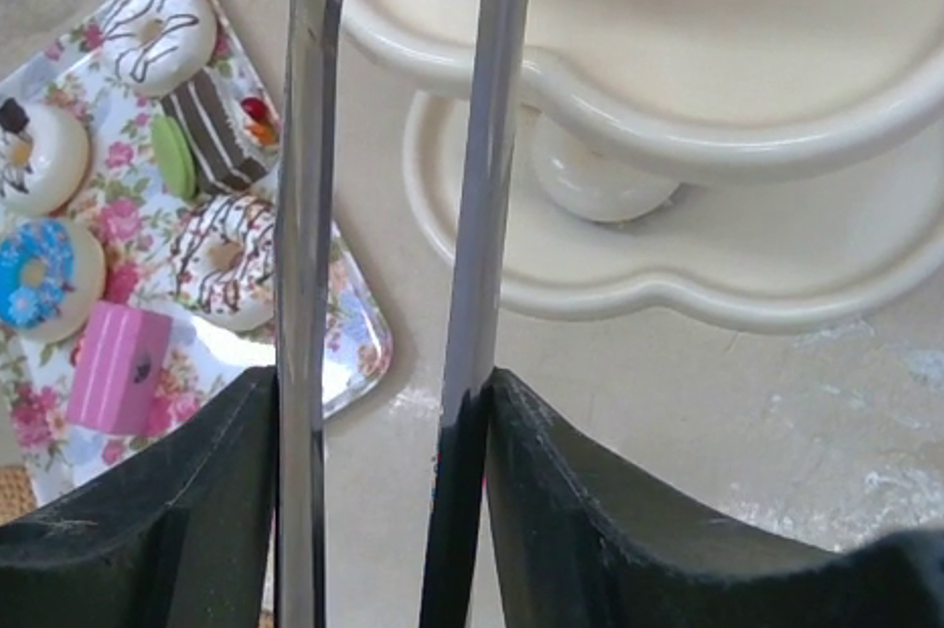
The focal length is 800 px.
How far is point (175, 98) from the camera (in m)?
0.433
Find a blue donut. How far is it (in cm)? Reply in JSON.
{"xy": [33, 270], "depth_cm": 43.7}
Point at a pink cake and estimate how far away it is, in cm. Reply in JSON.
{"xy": [122, 351], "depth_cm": 40.6}
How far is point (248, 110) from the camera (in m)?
0.424
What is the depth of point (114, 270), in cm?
45.2
